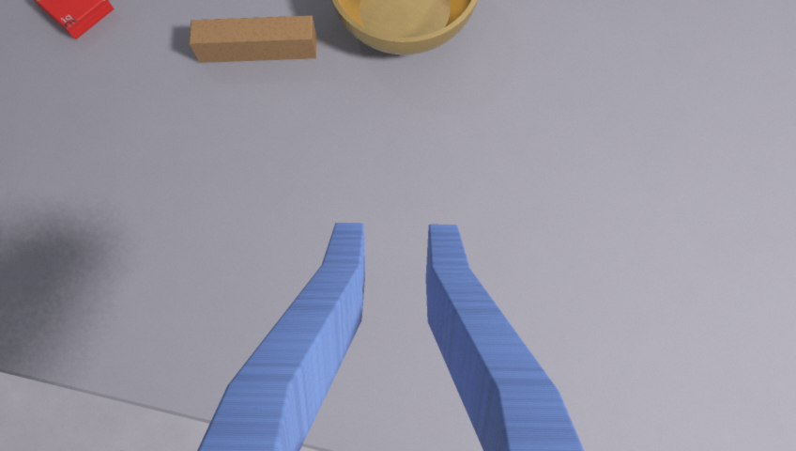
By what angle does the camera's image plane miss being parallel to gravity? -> Around 71 deg
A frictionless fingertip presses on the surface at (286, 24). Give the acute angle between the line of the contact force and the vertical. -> Around 0 deg
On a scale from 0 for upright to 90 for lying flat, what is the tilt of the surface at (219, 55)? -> Around 0 deg
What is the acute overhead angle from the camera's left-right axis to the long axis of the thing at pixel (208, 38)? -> Around 2 deg
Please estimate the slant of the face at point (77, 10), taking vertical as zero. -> Around 90 deg
